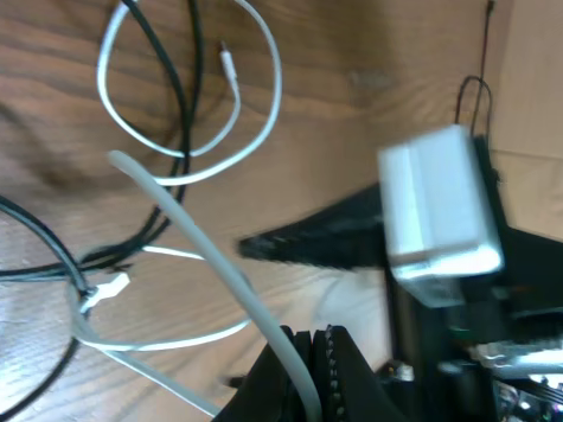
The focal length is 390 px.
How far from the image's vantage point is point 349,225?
6.51 inches

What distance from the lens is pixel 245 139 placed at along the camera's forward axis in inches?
11.84

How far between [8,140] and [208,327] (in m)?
0.191

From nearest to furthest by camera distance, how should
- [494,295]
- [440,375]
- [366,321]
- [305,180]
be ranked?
[494,295]
[440,375]
[305,180]
[366,321]

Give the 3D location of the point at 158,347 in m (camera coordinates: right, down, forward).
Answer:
(-0.087, 0.097, 0.279)

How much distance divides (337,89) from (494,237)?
0.311 m

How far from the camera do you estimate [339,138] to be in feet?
1.276

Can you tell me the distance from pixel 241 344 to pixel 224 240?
4.15 inches

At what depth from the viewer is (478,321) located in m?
0.090

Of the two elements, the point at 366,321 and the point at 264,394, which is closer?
the point at 264,394

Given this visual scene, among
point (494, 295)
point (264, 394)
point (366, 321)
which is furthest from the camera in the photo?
point (366, 321)

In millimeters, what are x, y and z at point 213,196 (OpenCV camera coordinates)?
(-49, -11, 291)

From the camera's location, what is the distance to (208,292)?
308 millimetres

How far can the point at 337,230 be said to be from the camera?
168 mm

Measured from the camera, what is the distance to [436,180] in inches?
3.74

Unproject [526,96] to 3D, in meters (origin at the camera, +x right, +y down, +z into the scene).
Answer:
(0.485, -0.227, 0.722)

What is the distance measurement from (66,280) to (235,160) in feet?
0.440

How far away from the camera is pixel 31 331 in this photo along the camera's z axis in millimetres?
221

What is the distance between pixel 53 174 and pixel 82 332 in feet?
0.309

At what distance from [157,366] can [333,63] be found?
296 mm

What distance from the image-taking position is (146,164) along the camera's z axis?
0.247 metres

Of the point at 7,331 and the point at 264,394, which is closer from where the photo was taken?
the point at 264,394

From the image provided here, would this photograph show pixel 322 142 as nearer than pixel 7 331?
No
